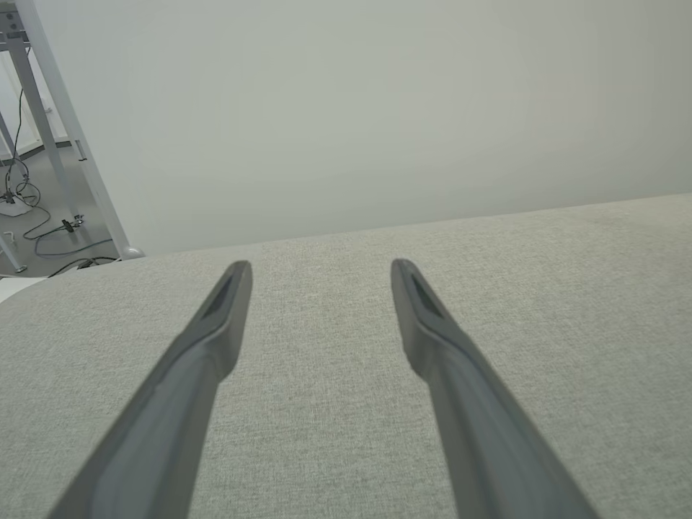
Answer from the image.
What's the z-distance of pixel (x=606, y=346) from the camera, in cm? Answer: approximately 25.0 centimetres
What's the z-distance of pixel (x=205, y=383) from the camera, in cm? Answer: approximately 7.0 centimetres
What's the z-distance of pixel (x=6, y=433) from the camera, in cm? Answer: approximately 20.5 centimetres
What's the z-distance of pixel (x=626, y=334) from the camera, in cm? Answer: approximately 25.8 centimetres
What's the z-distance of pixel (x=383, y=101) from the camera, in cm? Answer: approximately 54.5 centimetres
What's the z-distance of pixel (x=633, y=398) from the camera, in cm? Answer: approximately 21.8 centimetres
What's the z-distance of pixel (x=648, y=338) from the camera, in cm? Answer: approximately 25.5 centimetres
